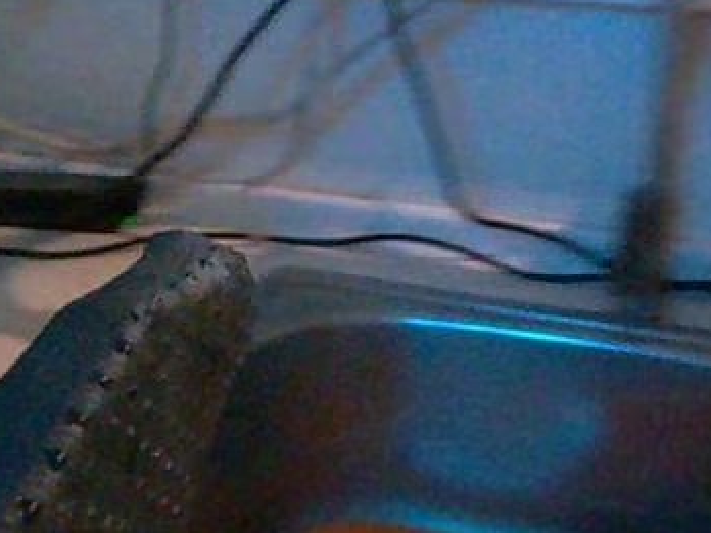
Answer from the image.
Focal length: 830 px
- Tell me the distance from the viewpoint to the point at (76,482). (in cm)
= 7
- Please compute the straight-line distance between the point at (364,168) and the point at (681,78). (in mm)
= 242
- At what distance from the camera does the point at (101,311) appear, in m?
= 0.08
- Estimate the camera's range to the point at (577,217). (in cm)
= 57
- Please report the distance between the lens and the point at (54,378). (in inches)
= 3
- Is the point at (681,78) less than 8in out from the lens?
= No
